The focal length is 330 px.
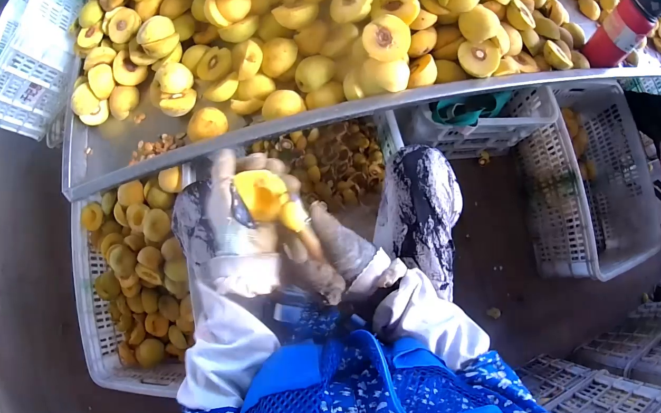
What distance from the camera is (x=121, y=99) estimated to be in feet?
1.568

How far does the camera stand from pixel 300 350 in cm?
28.4

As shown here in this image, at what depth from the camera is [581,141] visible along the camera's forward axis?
810 mm

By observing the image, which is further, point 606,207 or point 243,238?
point 606,207

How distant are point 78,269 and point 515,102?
47.47 inches

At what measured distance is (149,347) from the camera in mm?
653

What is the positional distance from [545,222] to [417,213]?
2.054ft

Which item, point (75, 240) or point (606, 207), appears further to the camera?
point (606, 207)

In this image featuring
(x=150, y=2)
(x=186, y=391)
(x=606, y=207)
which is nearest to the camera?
(x=186, y=391)

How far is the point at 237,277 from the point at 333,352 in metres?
0.121

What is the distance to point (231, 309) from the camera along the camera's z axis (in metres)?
0.299

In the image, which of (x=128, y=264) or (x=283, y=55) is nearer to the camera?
(x=283, y=55)

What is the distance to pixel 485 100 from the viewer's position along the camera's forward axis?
1.916 ft

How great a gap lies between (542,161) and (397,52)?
59.0 cm

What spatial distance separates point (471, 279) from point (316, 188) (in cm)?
49.4

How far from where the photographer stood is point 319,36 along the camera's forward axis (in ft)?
1.494

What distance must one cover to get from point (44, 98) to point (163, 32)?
47.4cm

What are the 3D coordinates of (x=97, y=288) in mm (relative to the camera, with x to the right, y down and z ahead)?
(-582, 208, 636)

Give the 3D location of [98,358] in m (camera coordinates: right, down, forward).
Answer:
(-0.559, 0.369, 0.566)

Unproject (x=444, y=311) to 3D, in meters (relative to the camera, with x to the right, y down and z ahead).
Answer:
(0.134, 0.125, 0.354)

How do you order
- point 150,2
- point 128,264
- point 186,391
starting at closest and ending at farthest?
point 186,391 → point 150,2 → point 128,264

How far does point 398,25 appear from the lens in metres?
0.372

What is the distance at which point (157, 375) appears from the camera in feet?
2.011
